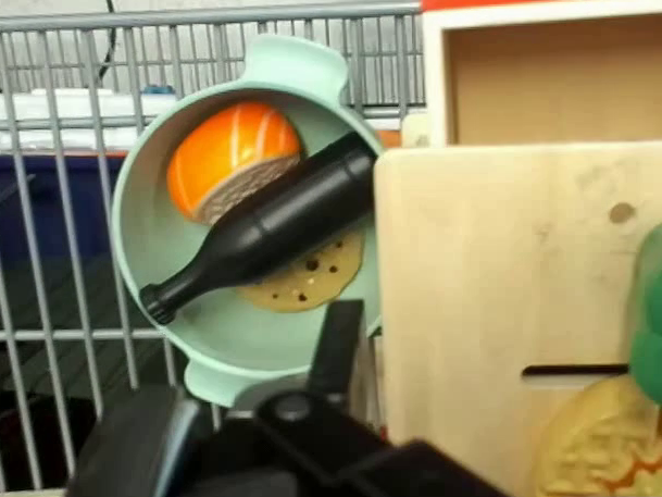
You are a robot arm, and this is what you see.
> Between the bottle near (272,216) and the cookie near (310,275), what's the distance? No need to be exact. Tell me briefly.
Just about 0.05 m.
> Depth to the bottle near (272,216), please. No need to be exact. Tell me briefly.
0.32 m or so.
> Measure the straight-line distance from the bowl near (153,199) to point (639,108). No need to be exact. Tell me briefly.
My estimate is 0.20 m.
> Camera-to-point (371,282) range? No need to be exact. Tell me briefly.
About 0.34 m from the camera.
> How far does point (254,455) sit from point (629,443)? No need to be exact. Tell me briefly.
Looks like 0.16 m.
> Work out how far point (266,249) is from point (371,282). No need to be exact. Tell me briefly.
Best guess: 0.05 m.
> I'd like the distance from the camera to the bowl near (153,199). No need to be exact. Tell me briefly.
The camera is 0.34 m from the bowl near (153,199).
